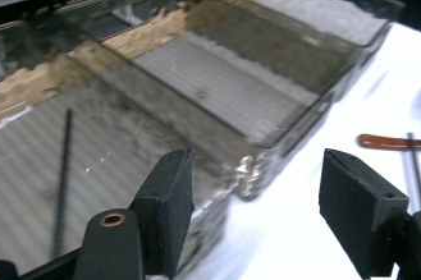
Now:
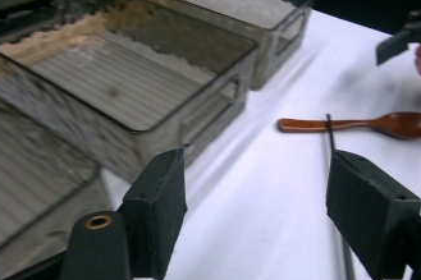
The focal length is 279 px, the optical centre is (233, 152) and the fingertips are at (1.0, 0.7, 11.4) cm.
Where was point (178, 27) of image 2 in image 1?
[263, 34]
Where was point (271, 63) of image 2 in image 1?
[354, 76]
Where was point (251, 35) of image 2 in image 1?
[343, 50]
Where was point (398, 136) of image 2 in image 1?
out of view
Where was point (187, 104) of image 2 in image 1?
[299, 121]
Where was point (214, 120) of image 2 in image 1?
[306, 133]
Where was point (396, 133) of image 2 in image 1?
out of view
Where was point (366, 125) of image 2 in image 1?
out of view
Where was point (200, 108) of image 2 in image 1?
[304, 123]
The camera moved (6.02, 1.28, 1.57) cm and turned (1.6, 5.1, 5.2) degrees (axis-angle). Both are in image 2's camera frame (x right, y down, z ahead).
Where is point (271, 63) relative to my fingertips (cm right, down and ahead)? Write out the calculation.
In image 1: (354, 76)
Lens distortion: small
Without the rotation = (354, 76) rotated by (-1.6, -5.1, -5.2) degrees = (318, 78)
Shift in x = 318 - 271 = 47 px
Pixels from centre = 318 - 233 = 85 px
Depth = (focal length × move right - pixels from centre × move ahead) / shift = (279 × 6.02 - 85 × 1.57) / 47 = (1679.58 - 133.45) / 47 = 1546.13 / 47 = 32.9 cm
Right of the camera = (x - centre x) × depth / focal length = (271 - 233) × 32.9 / 279 = 4.5 cm
Down from the camera = (y - centre y) × depth / focal length = (63 - 152) × 32.9 / 279 = -10.5 cm
Offset = (right, down, depth) - fingertips = (4.5, -10.5, 32.9) - (1.0, 0.7, 11.4) = (3.5, -11.2, 21.5) cm
Between the fingers? no
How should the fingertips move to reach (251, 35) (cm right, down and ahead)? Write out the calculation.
In image 1: (343, 50)
Lens distortion: small
Without the rotation = (343, 50) rotated by (-1.6, -5.1, -5.2) degrees = (305, 53)
Shift in x = 305 - 251 = 54 px
Pixels from centre = 305 - 233 = 72 px
Depth = (focal length × move right - pixels from centre × move ahead) / shift = (279 × 6.02 - 72 × 1.57) / 54 = (1679.58 - 113.04) / 54 = 1566.54 / 54 = 29.0 cm
Right of the camera = (x - centre x) × depth / focal length = (251 - 233) × 29.0 / 279 = 1.9 cm
Down from the camera = (y - centre y) × depth / focal length = (35 - 152) × 29.0 / 279 = -12.2 cm
Offset = (right, down, depth) - fingertips = (1.9, -12.2, 29.0) - (1.0, 0.7, 11.4) = (0.9, -12.9, 17.6) cm
Between the fingers? no
